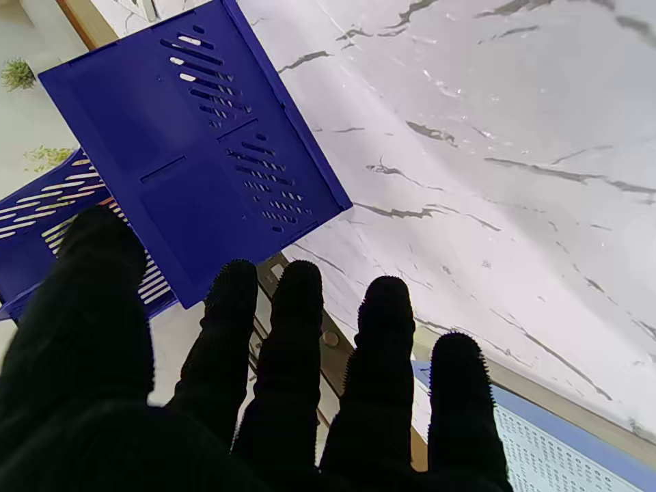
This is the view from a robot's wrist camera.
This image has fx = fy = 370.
Measured from the camera, the closer of the surface at 18,156 and the surface at 360,167 is the surface at 360,167.
From the viewpoint of this photo, the surface at 600,333 is 0.153 m away.
The z-distance from the camera to the surface at 425,133 is 0.169 m.
Between the surface at 600,333 and the surface at 425,133, the distance is 0.103 m.
The surface at 149,120 has a depth from the camera of 0.215 m.
